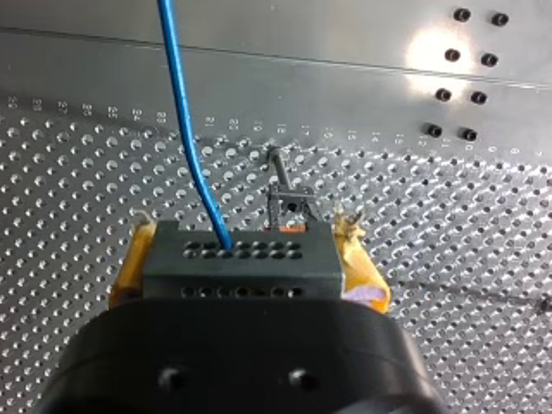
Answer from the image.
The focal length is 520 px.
1. Can you tell if the point at (126, 73) is closer to the camera than the point at (94, 275)?
Yep
2. Straight-line distance, the point at (144, 99) to the point at (549, 137) in centimeters?
34.2 centimetres
3. Say how far the point at (118, 43) is from the point at (126, 73). Measure in centimeters.
2.3 centimetres
4. What is the depth value of the point at (118, 43) in centimeters?
40.0 centimetres
5. Give me the range from the camera to the point at (99, 123). Measure in centimeters.
41.9 centimetres
6. how far is it the point at (333, 85) to the point at (99, 123)
Measure in centimeters.
19.5 centimetres
